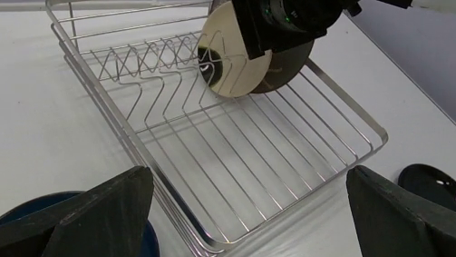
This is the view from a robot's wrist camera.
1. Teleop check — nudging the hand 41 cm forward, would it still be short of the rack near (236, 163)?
No.
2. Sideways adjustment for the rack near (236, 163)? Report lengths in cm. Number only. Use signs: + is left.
3.4
